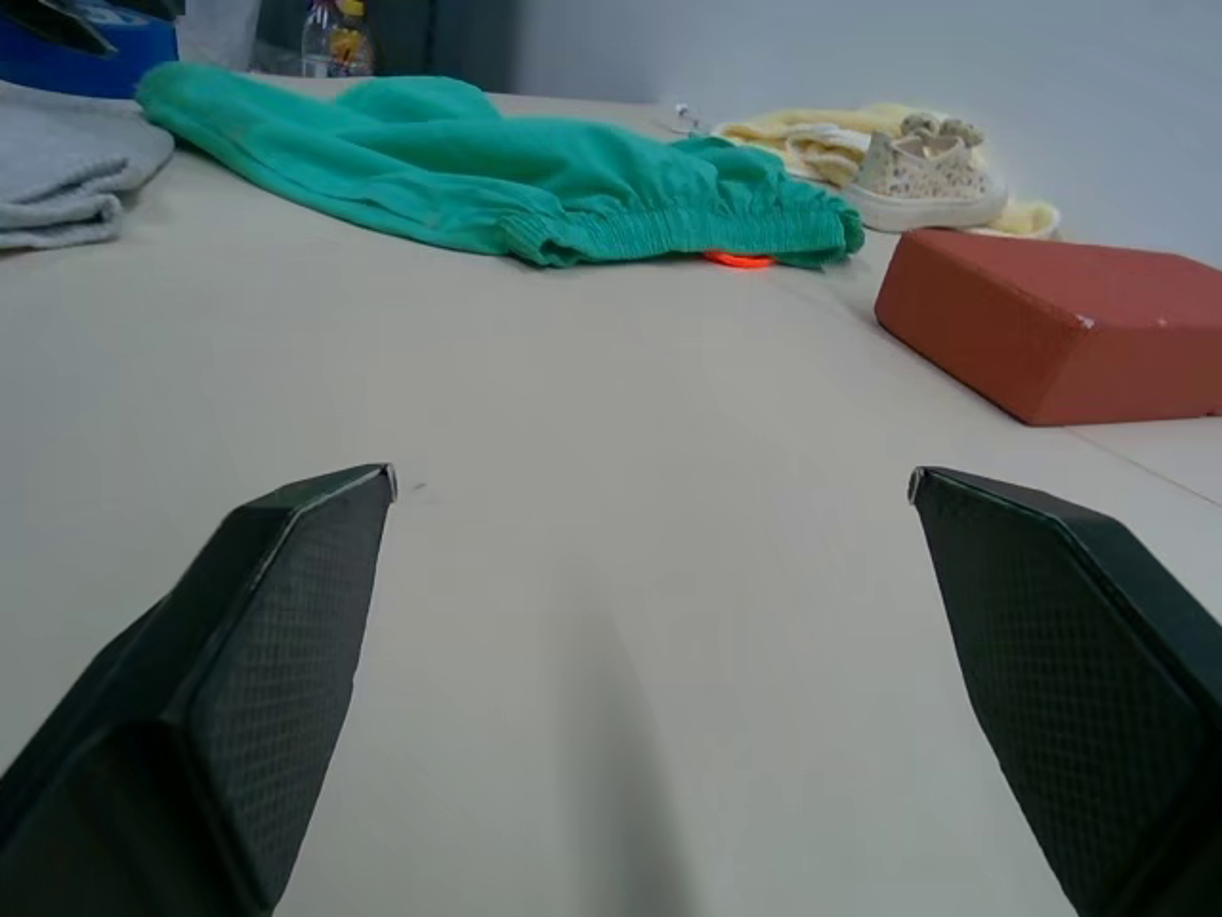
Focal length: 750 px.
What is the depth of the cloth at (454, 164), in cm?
45.8
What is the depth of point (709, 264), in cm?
46.7
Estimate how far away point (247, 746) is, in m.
0.06
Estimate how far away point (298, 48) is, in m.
0.97
